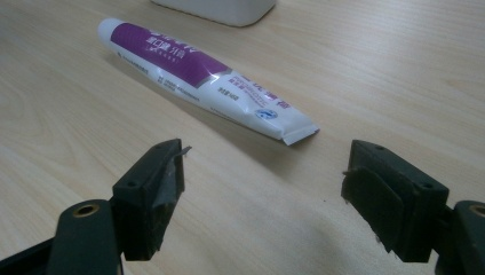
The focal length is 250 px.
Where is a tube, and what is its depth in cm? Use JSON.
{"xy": [206, 80], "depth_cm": 15.9}
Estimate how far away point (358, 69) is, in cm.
19.1
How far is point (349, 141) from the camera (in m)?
0.156
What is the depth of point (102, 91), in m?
0.203
